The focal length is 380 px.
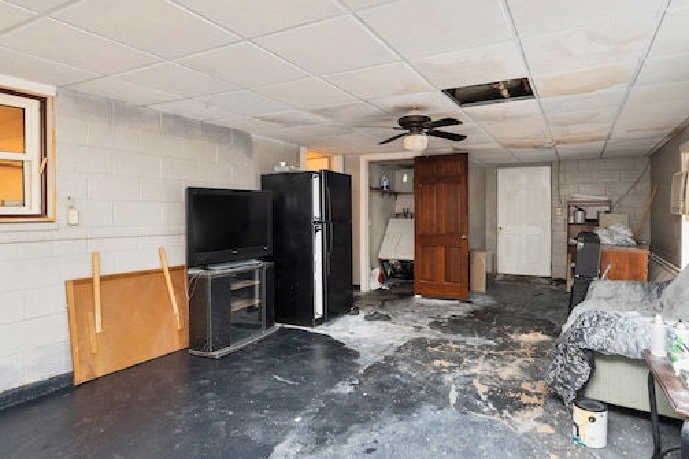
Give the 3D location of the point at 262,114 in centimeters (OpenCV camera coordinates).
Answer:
(-79, -114, 382)

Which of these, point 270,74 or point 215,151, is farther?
point 215,151

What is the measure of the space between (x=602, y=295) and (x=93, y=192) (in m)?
4.62

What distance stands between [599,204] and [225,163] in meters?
6.26

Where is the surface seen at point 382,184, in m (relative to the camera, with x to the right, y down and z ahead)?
(0.73, -0.84, 6.91)

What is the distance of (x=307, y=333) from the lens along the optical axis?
14.4 ft

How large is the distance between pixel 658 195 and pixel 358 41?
573 centimetres

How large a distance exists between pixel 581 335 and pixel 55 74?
160 inches

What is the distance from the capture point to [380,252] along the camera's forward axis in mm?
6996

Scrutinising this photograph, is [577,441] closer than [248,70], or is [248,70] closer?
[577,441]

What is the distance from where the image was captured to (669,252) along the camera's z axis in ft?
15.2

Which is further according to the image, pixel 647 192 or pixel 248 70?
pixel 647 192

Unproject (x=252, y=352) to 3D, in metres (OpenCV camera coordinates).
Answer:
(-0.88, 1.20, 3.87)

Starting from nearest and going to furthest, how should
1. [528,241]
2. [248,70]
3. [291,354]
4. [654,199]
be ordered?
[248,70]
[291,354]
[654,199]
[528,241]

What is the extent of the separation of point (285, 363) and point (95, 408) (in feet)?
4.55

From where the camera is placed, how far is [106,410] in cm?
284

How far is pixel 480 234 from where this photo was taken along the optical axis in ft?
22.3

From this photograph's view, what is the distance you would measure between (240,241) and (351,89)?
2.08 metres

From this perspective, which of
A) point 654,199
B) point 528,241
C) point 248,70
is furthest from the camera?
point 528,241

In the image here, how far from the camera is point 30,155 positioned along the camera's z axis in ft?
10.1

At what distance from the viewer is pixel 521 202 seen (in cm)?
705

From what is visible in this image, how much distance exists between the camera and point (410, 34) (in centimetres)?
204

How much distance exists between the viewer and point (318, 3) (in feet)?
5.85
